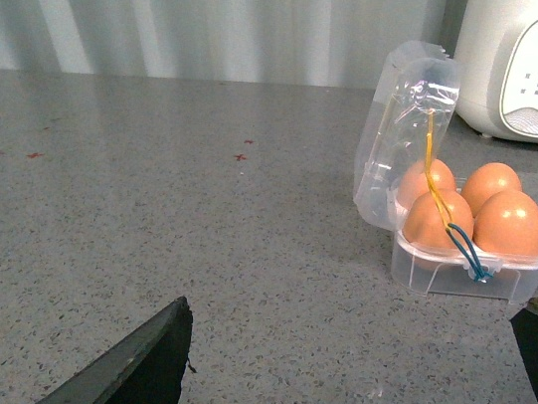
> How far is the egg at (509,222) displaced sideways from the gripper fingers?
Something like 0.103 m to the right.
> Is the egg at (509,222) still farther away than 0.08 m along the line the tool tip is pointing?
Yes.
